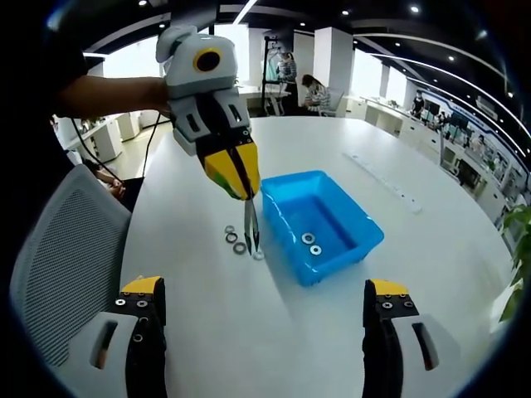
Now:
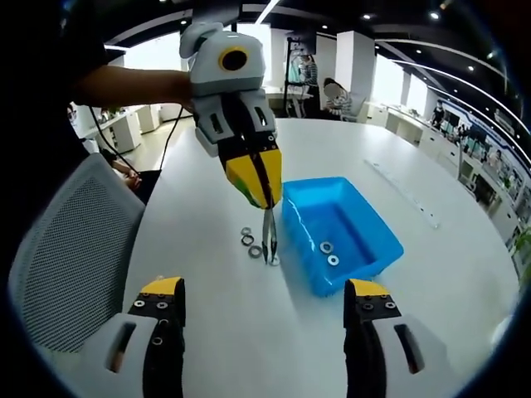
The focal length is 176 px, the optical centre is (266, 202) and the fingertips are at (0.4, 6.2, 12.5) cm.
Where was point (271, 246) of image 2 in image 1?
[254, 236]
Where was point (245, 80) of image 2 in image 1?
[218, 79]
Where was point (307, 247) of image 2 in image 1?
[289, 239]
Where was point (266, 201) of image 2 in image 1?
[246, 192]
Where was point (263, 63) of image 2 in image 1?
[236, 62]
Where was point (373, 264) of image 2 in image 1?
[354, 250]
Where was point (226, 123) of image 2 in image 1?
[202, 121]
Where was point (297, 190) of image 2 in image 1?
[276, 186]
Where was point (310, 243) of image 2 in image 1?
[291, 234]
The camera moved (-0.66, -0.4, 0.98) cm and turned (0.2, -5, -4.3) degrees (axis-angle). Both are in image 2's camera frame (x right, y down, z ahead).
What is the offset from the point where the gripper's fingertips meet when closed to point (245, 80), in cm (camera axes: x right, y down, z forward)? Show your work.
Match in image 1: (218, 79)
Lens distortion: too large to triangulate
Depth by eye ≈ 14.5 cm
Right of the camera ≈ -2.2 cm
Down from the camera ≈ -12.4 cm
From the fingertips = (right, down, depth) - fingertips = (-2.2, -12.4, 14.5) - (0.4, 6.2, 12.5) = (-2.6, -18.6, 2.0) cm
Would the fingertips close on that exact spot? no
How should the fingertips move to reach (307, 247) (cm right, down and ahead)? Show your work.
Match in image 1: (289, 239)
Lens distortion: small
Corrected for the turn = (289, 239) rotated by (-0.2, 5, 4.3) degrees = (302, 242)
Shift in x = 302 - 307 = -5 px, too small to triangulate
Depth by eye ≈ 19.3 cm
Right of the camera ≈ 4.7 cm
Down from the camera ≈ 5.1 cm
From the fingertips = (right, down, depth) - fingertips = (4.7, 5.1, 19.3) - (0.4, 6.2, 12.5) = (4.3, -1.1, 6.8) cm
Would the fingertips close on that exact spot? no
